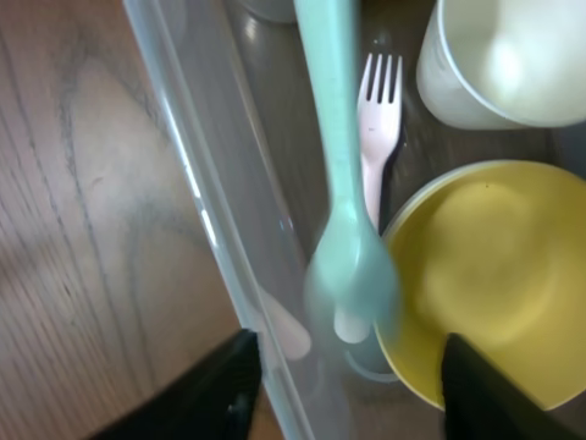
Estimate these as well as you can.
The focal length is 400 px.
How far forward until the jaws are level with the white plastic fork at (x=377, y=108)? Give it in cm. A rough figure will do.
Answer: ~15 cm
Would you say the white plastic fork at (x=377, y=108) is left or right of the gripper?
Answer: right
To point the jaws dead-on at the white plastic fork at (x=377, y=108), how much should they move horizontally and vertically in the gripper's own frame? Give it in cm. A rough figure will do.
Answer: 2 cm to the right, then 4 cm up
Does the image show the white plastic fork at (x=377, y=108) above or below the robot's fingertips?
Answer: above
